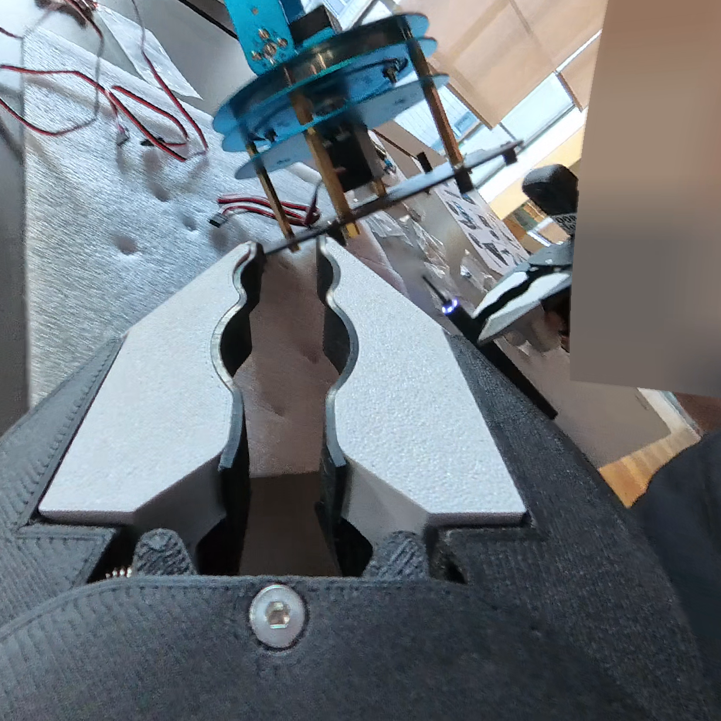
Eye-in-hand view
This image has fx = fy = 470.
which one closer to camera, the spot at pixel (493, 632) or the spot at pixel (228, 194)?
spot at pixel (493, 632)
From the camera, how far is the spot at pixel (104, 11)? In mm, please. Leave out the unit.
312
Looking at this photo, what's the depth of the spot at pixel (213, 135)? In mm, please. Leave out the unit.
326
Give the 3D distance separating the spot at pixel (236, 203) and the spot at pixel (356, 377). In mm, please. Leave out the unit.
246
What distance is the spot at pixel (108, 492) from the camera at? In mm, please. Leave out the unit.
66
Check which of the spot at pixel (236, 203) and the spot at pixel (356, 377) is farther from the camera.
spot at pixel (236, 203)
